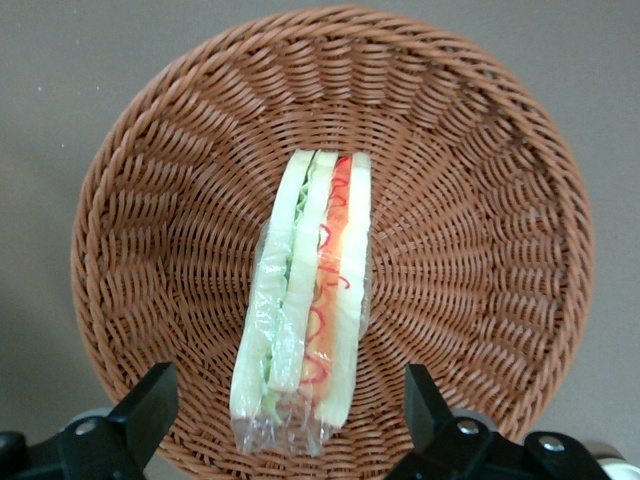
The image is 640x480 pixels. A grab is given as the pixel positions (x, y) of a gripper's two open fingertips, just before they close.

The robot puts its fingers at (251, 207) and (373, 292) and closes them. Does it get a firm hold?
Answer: No

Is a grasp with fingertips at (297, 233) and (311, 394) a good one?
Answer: No

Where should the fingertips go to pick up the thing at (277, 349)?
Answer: [[222, 297], [385, 335]]

